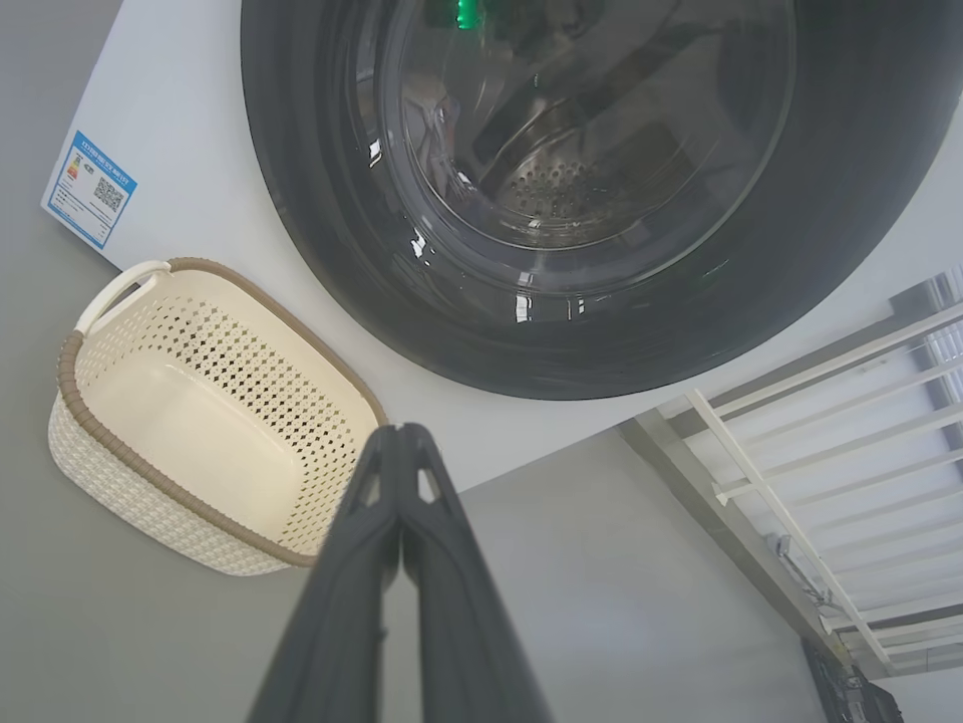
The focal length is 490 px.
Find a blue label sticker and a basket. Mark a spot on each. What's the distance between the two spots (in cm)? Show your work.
Blue label sticker: pixel (95, 187), depth ≈ 44.5 cm
Basket: pixel (216, 418), depth ≈ 52.7 cm
Offset across the image ≈ 23.7 cm
Depth offset = 52.7 - 44.5 = 8.2 cm
Distance = sqrt(offset across the image^2 + depth offset^2) = sqrt(23.7^2 + 8.2^2) = 25.1 cm
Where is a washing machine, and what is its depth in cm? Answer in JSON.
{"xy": [577, 202], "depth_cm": 40.3}
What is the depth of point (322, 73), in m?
0.335
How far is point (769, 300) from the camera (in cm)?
35.6
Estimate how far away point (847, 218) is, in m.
0.315
